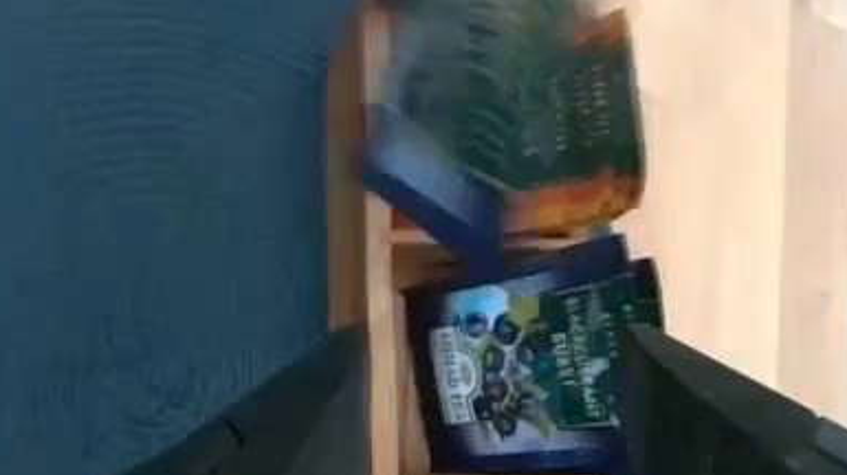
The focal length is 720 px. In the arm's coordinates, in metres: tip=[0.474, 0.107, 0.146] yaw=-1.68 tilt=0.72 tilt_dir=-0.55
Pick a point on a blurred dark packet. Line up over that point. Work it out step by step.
Blurred dark packet: pixel (500, 78)
Spot straight below the gripper: (313, 417)
Error right in the image: about 0.043 m
Error up in the image: about 0.104 m
Image right, in the arm's axes = (cos(yaw), sin(yaw)) = (cos(-1.68), sin(-1.68)) = (-0.109, -0.994)
Image up, in the arm's axes = (-sin(yaw), cos(yaw)) = (0.994, -0.109)
Move = error right * image right + error up * image up = 0.043 * (-0.109, -0.994) + 0.104 * (0.994, -0.109) = (0.099, -0.054) m
Goal = tip + move = (0.474, 0.107) + (0.099, -0.054) = (0.573, 0.053) m
Length of the move = sqrt(0.099^2 + (-0.054)^2) = 0.113 m
Lined up before moving (within 0.02 m)? 0.113 >= 0.02, so no
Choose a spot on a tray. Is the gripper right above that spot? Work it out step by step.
Tray: pixel (364, 300)
Spot straight below the gripper: (313, 417)
Error right in the image: about 0.010 m
Error up in the image: about 0.036 m
Image right, in the arm's axes = (cos(yaw), sin(yaw)) = (cos(-1.68), sin(-1.68)) = (-0.109, -0.994)
Image up, in the arm's axes = (-sin(yaw), cos(yaw)) = (0.994, -0.109)
Move = error right * image right + error up * image up = 0.010 * (-0.109, -0.994) + 0.036 * (0.994, -0.109) = (0.035, -0.014) m
Goal = tip + move = (0.474, 0.107) + (0.035, -0.014) = (0.509, 0.093) m
Length of the move = sqrt(0.035^2 + (-0.014)^2) = 0.038 m
Lined up (within 0.02 m)? 0.038 >= 0.02, so no
